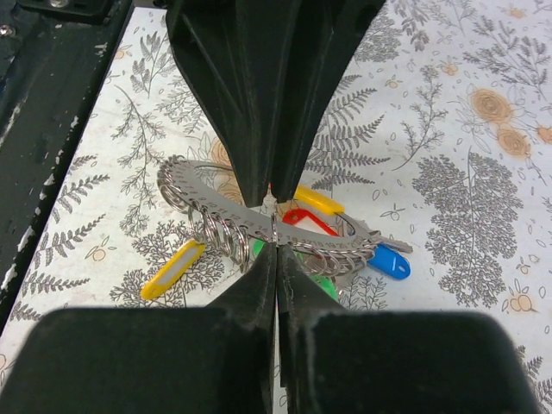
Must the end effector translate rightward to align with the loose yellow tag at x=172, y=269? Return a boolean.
False
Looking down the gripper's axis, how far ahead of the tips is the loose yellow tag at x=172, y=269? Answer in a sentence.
Along where the gripper points, the separation between its tips and the loose yellow tag at x=172, y=269 is 1.4 centimetres.
